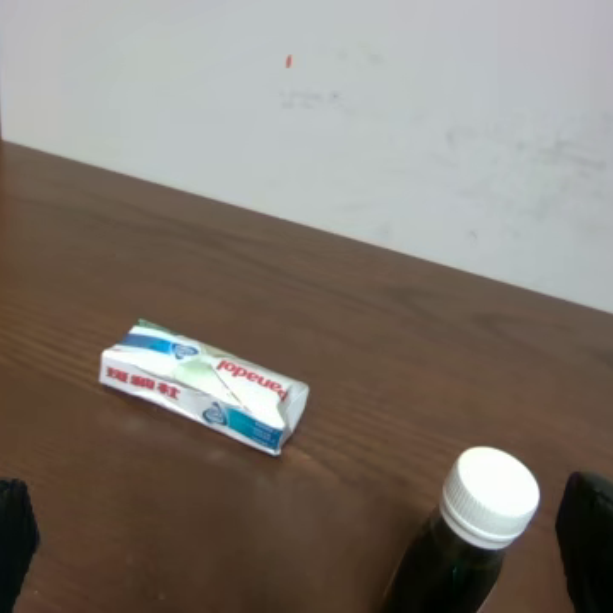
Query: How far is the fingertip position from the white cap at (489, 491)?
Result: ~11.5 cm
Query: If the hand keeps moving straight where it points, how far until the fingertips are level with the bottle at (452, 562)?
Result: ~6.2 cm
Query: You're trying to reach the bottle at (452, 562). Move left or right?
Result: Right
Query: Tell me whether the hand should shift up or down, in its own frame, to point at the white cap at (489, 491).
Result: Down
